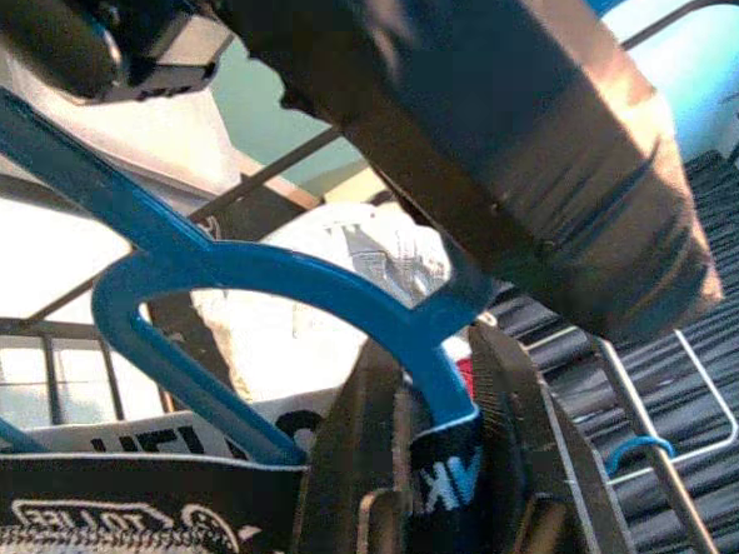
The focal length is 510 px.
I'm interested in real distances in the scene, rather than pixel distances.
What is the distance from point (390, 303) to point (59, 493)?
0.102 metres

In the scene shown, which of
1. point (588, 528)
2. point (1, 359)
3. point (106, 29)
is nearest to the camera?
point (588, 528)

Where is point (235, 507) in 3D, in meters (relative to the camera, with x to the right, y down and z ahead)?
(-0.027, 0.047, 0.104)

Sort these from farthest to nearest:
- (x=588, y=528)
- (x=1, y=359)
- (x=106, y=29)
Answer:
(x=1, y=359) > (x=106, y=29) > (x=588, y=528)

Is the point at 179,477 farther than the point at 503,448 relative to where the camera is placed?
Yes

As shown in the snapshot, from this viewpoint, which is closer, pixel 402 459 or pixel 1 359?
pixel 402 459

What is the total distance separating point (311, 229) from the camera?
1.714 feet

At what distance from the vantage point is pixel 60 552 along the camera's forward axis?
0.128 metres

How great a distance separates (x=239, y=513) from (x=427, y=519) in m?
0.046

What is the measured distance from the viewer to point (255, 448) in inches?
4.04

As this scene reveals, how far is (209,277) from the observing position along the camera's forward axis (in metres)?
0.077

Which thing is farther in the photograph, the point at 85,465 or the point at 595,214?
the point at 85,465

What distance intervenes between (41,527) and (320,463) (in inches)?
3.97

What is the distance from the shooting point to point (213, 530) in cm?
11.0

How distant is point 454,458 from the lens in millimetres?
77

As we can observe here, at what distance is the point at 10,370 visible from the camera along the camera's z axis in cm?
77.6

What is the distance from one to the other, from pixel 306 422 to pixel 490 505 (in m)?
0.054

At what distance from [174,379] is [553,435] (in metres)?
0.071

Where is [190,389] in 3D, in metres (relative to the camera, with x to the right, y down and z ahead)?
(-0.035, 0.022, 0.100)

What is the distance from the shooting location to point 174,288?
85mm

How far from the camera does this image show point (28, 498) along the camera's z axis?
12.5 cm

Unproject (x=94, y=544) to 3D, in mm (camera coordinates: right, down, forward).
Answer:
(-67, 65, 124)

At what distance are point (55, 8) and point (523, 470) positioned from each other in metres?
0.108
